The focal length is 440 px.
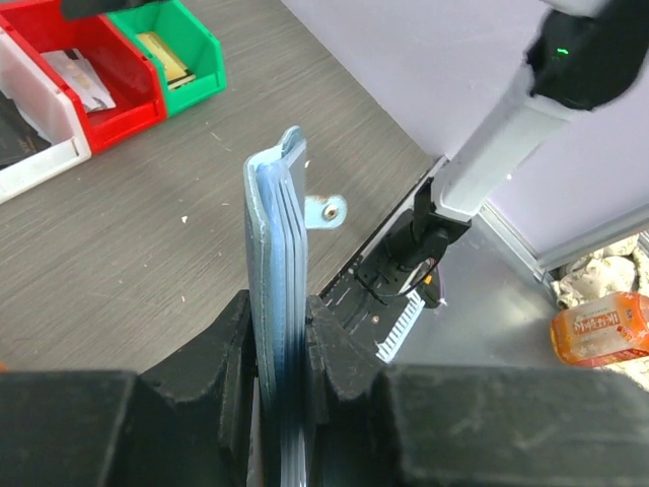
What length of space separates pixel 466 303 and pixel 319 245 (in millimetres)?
284

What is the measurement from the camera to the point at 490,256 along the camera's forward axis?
0.85 metres

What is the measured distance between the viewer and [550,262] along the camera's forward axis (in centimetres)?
90.3

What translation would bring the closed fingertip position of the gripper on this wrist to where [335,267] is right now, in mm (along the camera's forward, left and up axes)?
(490, -30, -16)

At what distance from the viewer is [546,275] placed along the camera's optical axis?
91.1 cm

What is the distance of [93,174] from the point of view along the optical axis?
499 millimetres

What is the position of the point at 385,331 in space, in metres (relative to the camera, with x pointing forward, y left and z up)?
(0.631, -0.085, -0.124)

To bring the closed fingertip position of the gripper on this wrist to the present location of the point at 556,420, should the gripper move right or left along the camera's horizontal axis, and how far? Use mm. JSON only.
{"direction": "right", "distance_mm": 34}

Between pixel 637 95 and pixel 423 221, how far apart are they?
39.7cm

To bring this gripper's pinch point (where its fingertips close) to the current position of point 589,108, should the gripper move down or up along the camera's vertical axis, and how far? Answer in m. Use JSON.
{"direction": "up", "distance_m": 0.142}

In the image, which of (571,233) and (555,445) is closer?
(555,445)

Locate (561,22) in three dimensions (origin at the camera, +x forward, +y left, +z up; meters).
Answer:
(0.404, -0.206, 0.194)

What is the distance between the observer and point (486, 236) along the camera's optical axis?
87.1 cm

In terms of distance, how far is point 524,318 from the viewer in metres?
0.82

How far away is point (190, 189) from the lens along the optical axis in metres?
0.56

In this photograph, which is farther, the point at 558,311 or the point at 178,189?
the point at 558,311

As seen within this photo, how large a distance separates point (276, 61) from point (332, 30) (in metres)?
0.17

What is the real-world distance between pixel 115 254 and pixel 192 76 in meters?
0.31

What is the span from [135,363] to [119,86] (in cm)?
36.4

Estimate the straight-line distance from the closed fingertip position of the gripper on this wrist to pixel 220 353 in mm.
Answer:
60

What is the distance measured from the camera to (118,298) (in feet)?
1.49

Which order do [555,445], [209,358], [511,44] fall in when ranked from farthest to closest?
[511,44] > [209,358] > [555,445]

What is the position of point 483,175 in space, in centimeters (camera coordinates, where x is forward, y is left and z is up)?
(52.4, -18.1, 7.9)

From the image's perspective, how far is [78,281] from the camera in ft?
1.44

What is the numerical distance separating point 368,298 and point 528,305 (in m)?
0.37

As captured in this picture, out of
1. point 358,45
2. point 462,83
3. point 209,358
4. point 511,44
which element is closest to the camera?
point 209,358

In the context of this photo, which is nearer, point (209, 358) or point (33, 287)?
point (209, 358)
